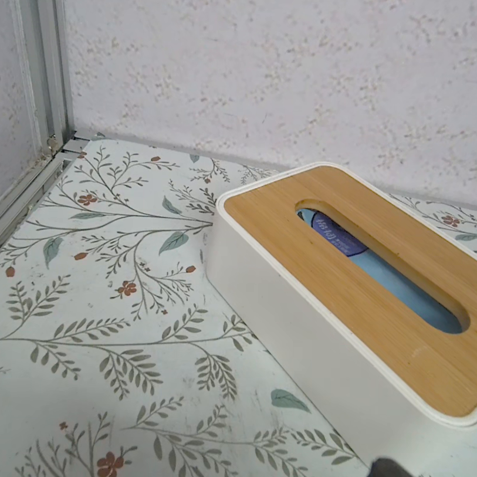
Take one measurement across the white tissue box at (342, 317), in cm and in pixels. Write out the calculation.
Actual size: about 12.3 cm
Endpoints: (284, 369), (439, 233)
Size in pixels = sqrt((439 - 284)^2 + (369 - 233)^2) = 206 px
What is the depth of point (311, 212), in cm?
26.2
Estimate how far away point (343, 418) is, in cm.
20.1
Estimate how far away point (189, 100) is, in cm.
43.0
